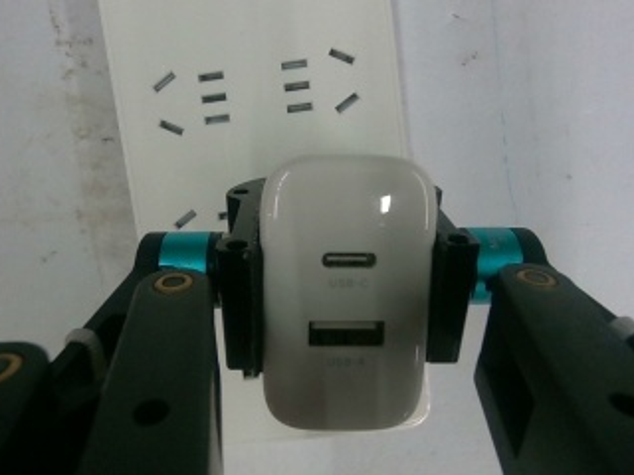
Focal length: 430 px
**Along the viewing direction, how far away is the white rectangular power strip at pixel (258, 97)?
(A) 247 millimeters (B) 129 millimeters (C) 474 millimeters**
(B)

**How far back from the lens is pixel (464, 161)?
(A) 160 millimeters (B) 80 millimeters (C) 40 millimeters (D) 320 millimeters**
(A)

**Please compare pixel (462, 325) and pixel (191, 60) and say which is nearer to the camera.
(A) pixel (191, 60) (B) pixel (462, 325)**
(B)

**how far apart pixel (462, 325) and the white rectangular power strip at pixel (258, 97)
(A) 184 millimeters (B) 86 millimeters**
(B)

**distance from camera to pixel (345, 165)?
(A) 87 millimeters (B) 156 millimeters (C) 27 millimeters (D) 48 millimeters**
(A)

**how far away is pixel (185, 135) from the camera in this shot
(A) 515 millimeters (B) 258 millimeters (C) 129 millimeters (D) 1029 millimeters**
(C)

